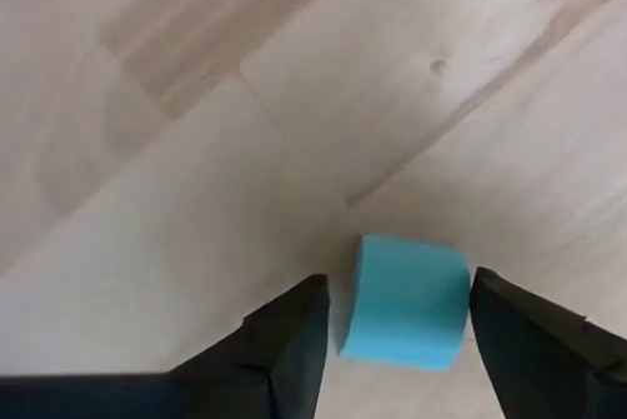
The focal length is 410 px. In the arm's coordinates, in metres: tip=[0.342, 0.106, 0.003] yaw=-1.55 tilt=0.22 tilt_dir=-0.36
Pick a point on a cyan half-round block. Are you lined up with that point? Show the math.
Cyan half-round block: pixel (411, 273)
Spot straight below the gripper: (402, 289)
Offset right in the picture ≈ 0.001 m
Offset up in the picture ≈ 0.007 m
Picture right, in the arm's axes = (cos(yaw), sin(yaw)) = (cos(-1.55), sin(-1.55)) = (0.021, -1.000)
Picture up, in the arm's axes = (-sin(yaw), cos(yaw)) = (1.000, 0.021)
Move = offset right × picture right + offset up × picture up = 0.001 × (0.021, -1.000) + 0.007 × (1.000, 0.021) = (0.007, -0.001) m
New position = tip + move = (0.342, 0.106) + (0.007, -0.001) = (0.349, 0.105) m
Length of the move = √(0.007² + (-0.001)²) = 0.007 m
Lined up (within 0.02 m)? 0.007 < 0.02, so yes
